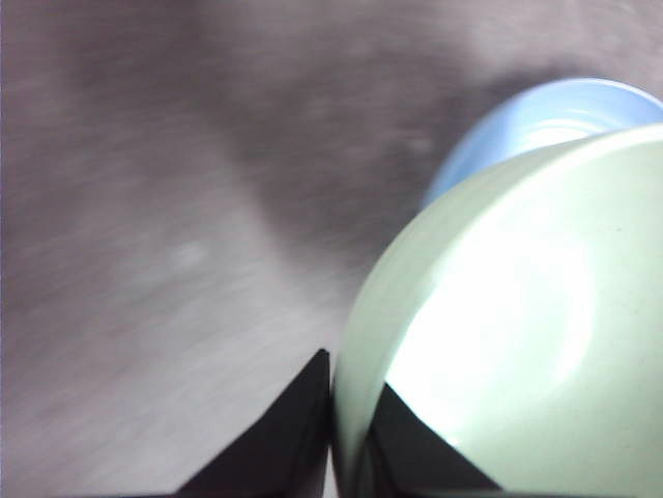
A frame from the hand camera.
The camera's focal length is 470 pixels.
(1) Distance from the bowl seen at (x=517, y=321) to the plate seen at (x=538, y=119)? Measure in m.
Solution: 0.144 meters.
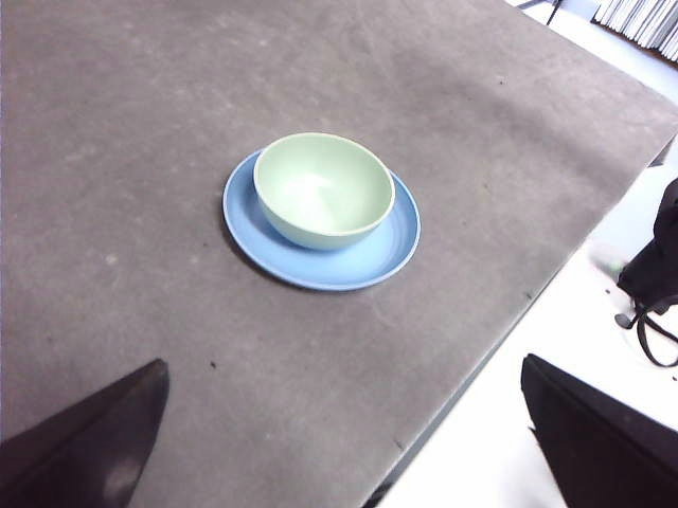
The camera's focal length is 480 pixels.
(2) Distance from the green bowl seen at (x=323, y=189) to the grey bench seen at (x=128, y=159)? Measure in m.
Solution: 0.206 meters.
